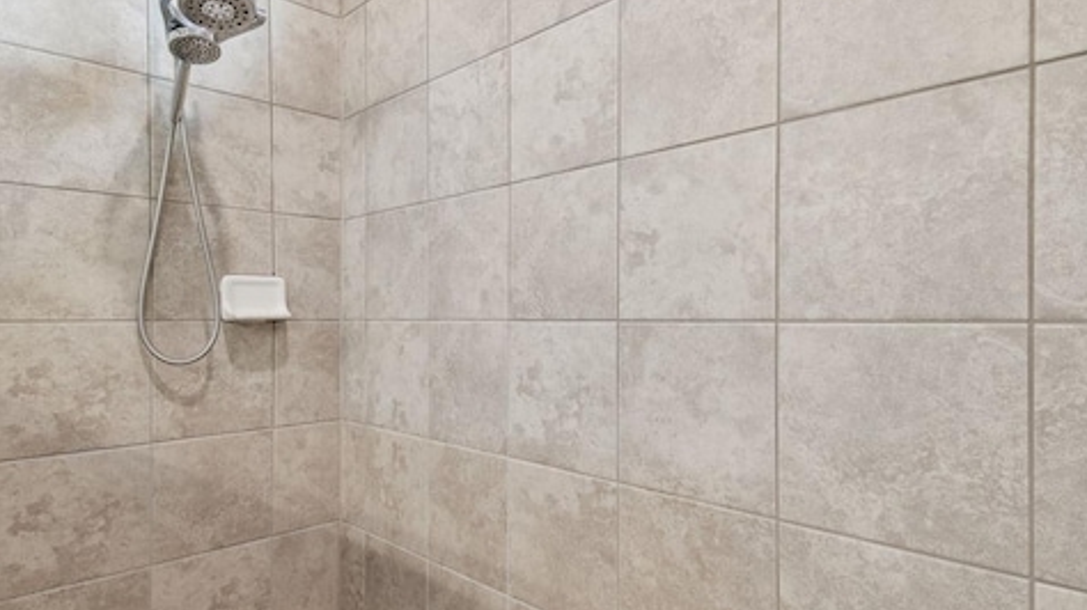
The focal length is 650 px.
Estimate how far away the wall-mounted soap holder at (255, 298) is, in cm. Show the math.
Opposite edges: (219, 298), (287, 298)
Real size ≈ 16.9 cm
Size in the image = 287 − 219 = 68 px
Distance from the camera = focal length × real size / size in the image = 650 × 16.9 / 68 = 161.5 cm
